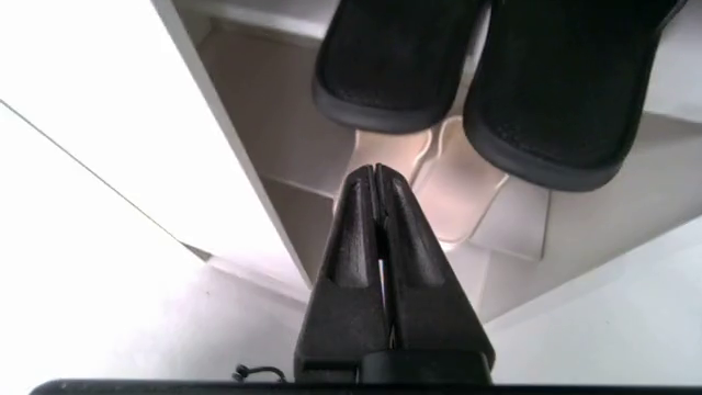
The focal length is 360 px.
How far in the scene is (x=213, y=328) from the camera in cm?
63.3

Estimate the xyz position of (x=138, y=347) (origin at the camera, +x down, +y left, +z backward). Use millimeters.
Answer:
(274, 378, -635)

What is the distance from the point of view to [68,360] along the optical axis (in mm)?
641

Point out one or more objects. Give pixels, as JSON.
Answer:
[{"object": "black slippers", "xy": [400, 55]}]

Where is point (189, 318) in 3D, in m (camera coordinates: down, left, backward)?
(0.225, 0.291, -0.644)

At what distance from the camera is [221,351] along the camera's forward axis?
24.30 inches

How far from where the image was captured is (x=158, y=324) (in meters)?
0.648

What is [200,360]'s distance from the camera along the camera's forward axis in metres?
0.617

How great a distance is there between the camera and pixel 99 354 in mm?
638

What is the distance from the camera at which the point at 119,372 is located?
0.624 meters

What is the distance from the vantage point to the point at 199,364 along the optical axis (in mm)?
615
